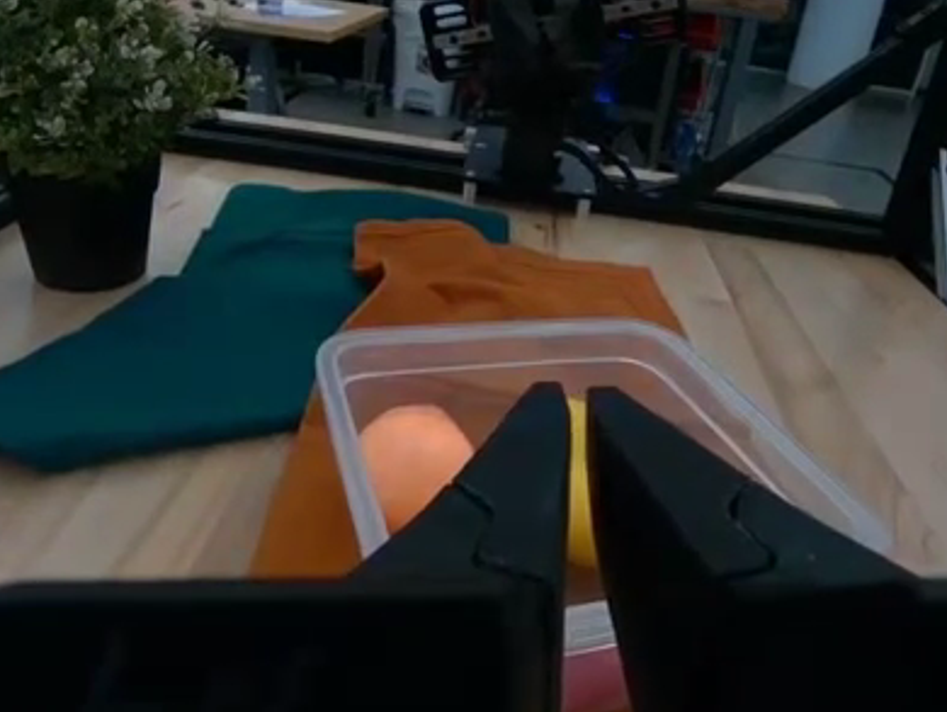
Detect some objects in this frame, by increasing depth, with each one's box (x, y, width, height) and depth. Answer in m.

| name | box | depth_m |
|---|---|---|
| orange round object | [359, 406, 114, 129] | 0.303 |
| orange cloth | [253, 221, 427, 357] | 0.519 |

